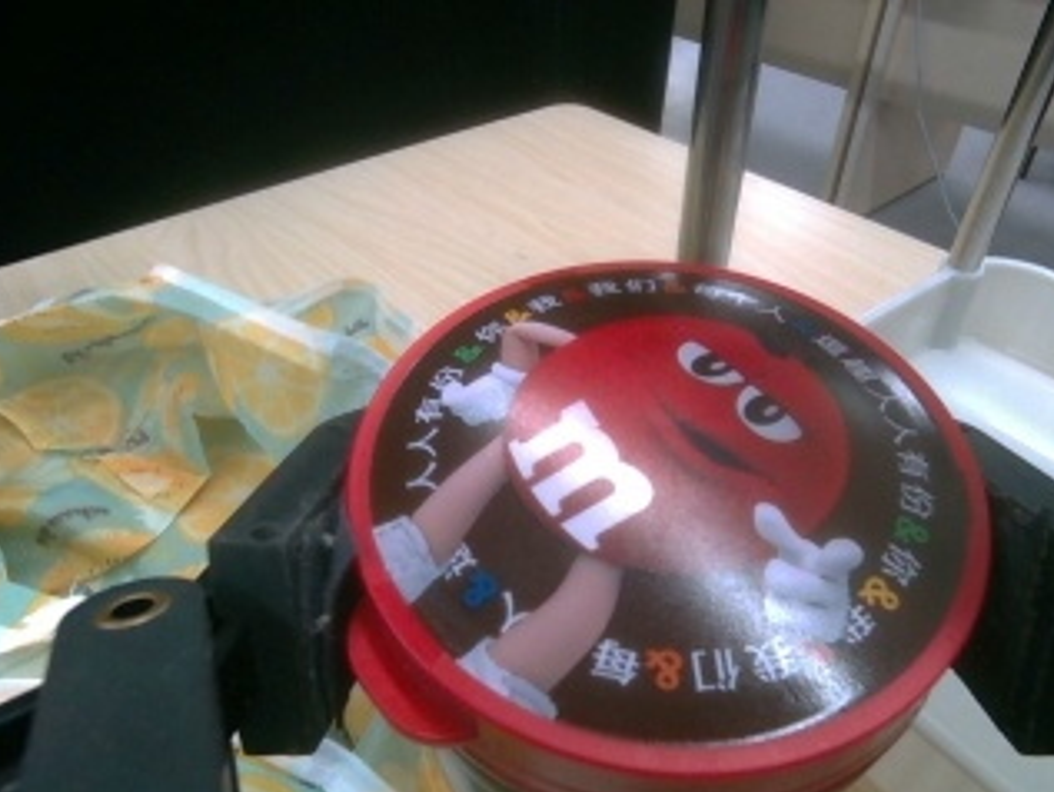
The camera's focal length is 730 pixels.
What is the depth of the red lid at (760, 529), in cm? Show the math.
Real size ~ 6.4 cm
Opposite edges: (353, 523), (985, 533)
Apparent size = sqrt((985 - 353)**2 + (533 - 523)**2) = 632 px
Distance from the camera = focal length * real size / apparent size = 730 * 6.4 / 632 = 7.4 cm
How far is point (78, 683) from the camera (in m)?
0.05
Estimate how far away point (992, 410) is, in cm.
27.2
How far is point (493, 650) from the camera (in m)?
0.06
